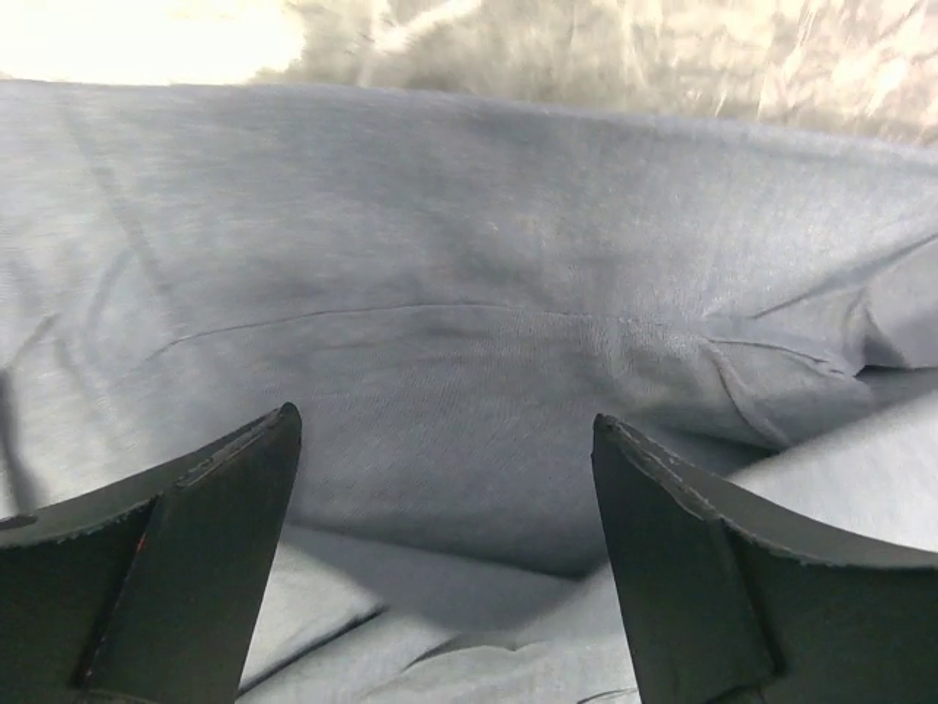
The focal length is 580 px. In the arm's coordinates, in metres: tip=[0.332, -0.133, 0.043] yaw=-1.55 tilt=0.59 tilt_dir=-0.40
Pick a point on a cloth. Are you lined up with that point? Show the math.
Cloth: pixel (460, 277)
Where the gripper would land: (422, 381)
Gap right in the picture: about 0.011 m
Gap up in the picture: about 0.033 m
Picture right, in the arm's axes = (cos(yaw), sin(yaw)) = (cos(-1.55), sin(-1.55)) = (0.021, -1.000)
Picture up, in the arm's axes = (-sin(yaw), cos(yaw)) = (1.000, 0.021)
Move = gap right * picture right + gap up * picture up = 0.011 * (0.021, -1.000) + 0.033 * (1.000, 0.021) = (0.033, -0.010) m
New position = tip + move = (0.332, -0.133) + (0.033, -0.010) = (0.365, -0.143) m
Distance to move = sqrt(0.033^2 + (-0.010)^2) = 0.034 m
Lined up (within 0.02 m)? 0.034 >= 0.02, so no
